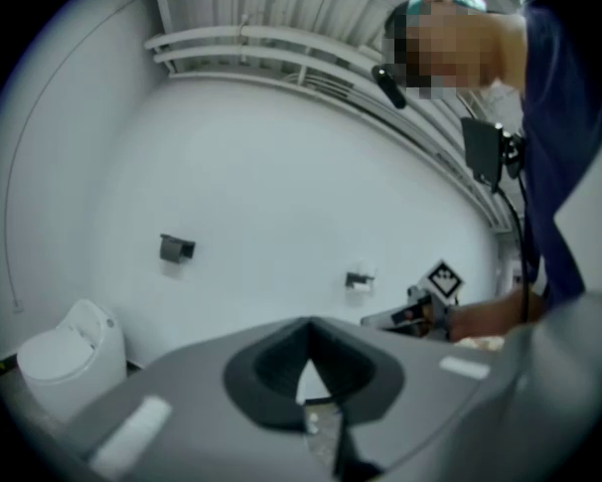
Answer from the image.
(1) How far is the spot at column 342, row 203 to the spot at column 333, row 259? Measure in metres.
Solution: 0.394m
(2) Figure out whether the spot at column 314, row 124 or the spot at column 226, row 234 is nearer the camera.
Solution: The spot at column 226, row 234
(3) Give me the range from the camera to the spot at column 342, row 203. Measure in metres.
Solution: 0.995m
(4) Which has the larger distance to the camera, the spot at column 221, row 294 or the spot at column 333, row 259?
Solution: The spot at column 333, row 259
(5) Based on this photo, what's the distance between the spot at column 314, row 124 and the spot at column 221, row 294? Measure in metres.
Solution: 1.375m
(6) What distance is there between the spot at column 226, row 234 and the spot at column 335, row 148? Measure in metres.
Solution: 0.986m
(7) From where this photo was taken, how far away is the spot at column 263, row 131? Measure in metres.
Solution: 0.918m
